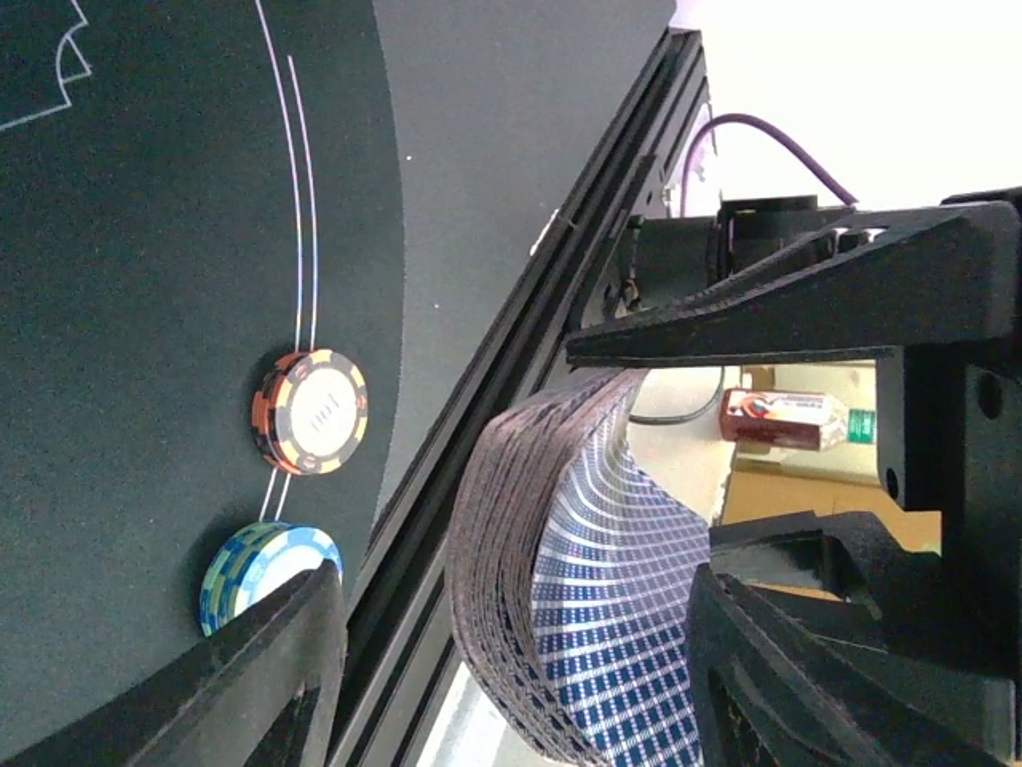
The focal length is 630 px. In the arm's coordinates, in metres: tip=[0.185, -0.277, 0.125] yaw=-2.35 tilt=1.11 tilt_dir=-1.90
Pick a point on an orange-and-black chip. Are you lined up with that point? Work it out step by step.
Orange-and-black chip: pixel (312, 413)
Spot straight below the gripper: (517, 604)
Offset right in the picture: about 0.057 m, ignoring height (the point only appears left of the landing spot because of the viewpoint)
Offset up in the picture: about 0.020 m
Picture right, in the arm's axes = (cos(yaw), sin(yaw)) = (cos(-2.35), sin(-2.35)) = (-0.703, -0.711)
Picture up, in the arm's axes = (-sin(yaw), cos(yaw)) = (0.711, -0.703)
Move = offset right * picture right + offset up * picture up = 0.057 * (-0.703, -0.711) + 0.020 * (0.711, -0.703) = (-0.026, -0.055) m
Target = tip + move = (0.185, -0.277) + (-0.026, -0.055) = (0.159, -0.332) m
Distance to move = sqrt((-0.026)^2 + (-0.055)^2) = 0.061 m
Lined up (within 0.02 m)? 0.061 >= 0.02, so no
